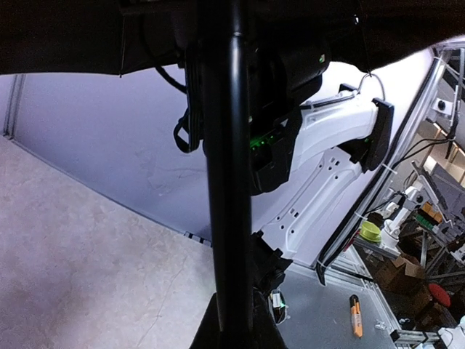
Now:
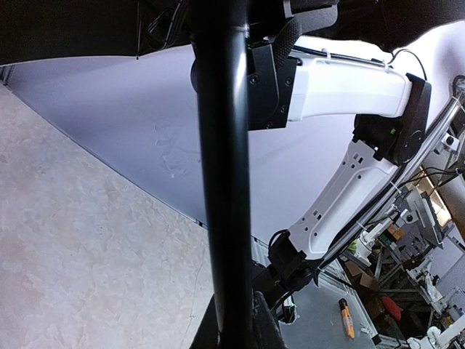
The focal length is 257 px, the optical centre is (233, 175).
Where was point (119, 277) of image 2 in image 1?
[94, 282]
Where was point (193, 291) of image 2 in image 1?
[165, 294]
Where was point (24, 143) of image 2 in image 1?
[25, 184]
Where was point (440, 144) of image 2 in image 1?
[431, 111]
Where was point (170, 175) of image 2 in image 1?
[157, 194]
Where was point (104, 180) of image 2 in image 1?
[93, 206]
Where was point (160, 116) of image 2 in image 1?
[137, 143]
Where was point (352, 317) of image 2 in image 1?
[364, 313]
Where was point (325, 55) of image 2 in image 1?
moved
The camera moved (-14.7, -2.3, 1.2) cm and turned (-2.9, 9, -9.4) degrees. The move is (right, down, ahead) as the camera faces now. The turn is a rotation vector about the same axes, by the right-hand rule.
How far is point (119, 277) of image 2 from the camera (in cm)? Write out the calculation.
In image 1: (94, 282)
Lens distortion: too large to triangulate
Estimated depth ~ 30.2 cm
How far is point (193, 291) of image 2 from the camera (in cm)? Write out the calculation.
In image 1: (165, 294)
Lens distortion: too large to triangulate
Estimated depth ~ 37.5 cm
